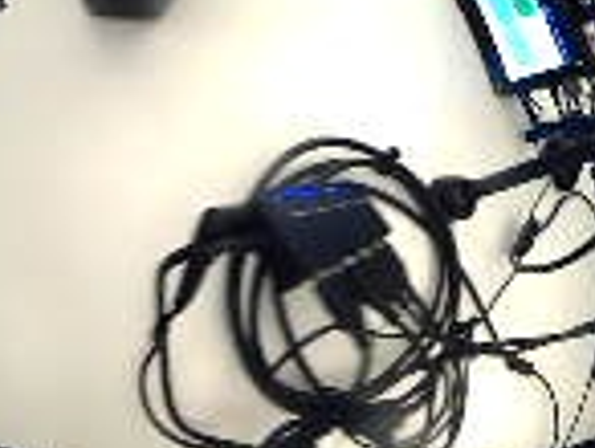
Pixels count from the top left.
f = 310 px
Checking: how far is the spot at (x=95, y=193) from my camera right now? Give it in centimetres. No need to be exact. 14
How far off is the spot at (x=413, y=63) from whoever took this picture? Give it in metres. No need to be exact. 0.23
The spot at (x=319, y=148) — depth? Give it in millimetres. 190
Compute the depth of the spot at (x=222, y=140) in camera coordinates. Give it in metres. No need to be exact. 0.17
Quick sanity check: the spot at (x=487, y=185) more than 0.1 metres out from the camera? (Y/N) Y.
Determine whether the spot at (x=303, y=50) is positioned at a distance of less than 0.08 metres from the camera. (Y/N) N.
